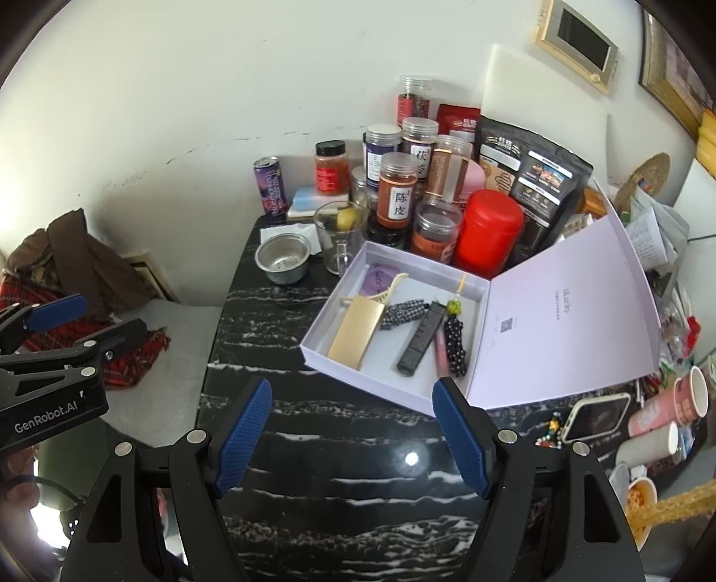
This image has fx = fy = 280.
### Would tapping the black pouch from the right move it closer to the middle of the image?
yes

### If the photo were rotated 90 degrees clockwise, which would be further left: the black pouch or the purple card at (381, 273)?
the purple card

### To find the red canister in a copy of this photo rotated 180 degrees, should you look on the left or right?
left

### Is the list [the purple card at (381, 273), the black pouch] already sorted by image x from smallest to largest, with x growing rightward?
yes

